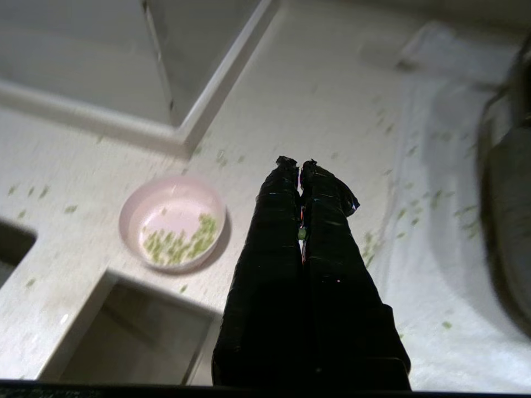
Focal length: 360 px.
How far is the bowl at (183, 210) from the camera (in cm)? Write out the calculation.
Physical size ~ 12.3 cm
Opposite edges: (139, 256), (209, 185)
Size in the image = sqrt((209 - 139)**2 + (256 - 185)**2) = 100 px
Distance = focal length * physical size / size in the image = 360 * 12.3 / 100 = 44.3 cm
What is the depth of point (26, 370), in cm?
37.6
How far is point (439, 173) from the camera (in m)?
0.502
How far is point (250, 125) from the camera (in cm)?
54.9
